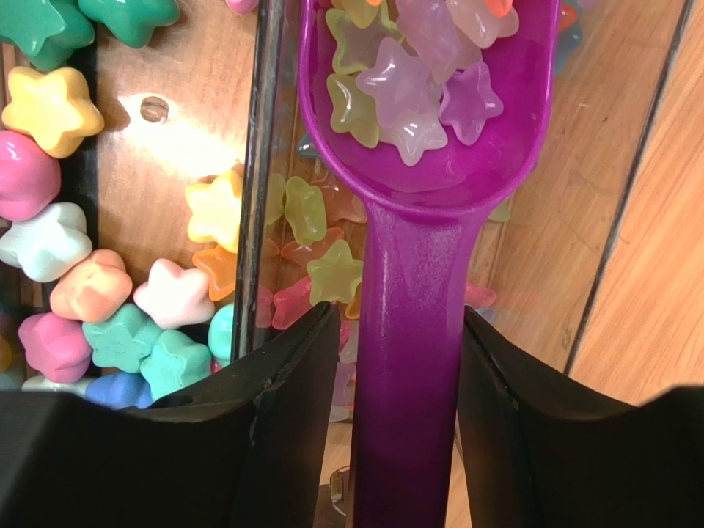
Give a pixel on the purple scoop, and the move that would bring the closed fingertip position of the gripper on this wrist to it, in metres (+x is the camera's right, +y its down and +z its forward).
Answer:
(413, 265), offset (0.001, -0.016, -0.051)

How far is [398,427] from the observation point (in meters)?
0.102

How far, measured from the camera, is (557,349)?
0.182 metres

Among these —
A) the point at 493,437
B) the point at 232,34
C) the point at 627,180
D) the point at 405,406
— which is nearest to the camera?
the point at 493,437

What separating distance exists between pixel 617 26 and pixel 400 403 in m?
0.137

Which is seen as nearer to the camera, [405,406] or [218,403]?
[218,403]

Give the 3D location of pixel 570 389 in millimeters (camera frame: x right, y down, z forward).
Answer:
(38, 22, 80)

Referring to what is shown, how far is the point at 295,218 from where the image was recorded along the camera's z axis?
0.479 feet

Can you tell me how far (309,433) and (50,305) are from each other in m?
0.111

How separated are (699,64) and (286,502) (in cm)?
18.1

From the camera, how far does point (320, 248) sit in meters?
0.149

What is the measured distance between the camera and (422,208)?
0.310 feet

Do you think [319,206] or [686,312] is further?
[686,312]

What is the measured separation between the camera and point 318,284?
0.150 m

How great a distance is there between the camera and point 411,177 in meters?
0.098

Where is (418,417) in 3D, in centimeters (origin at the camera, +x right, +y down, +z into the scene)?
(1.5, 3.3, 10.2)

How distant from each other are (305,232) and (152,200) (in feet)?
0.167

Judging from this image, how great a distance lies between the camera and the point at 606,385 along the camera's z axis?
0.621ft
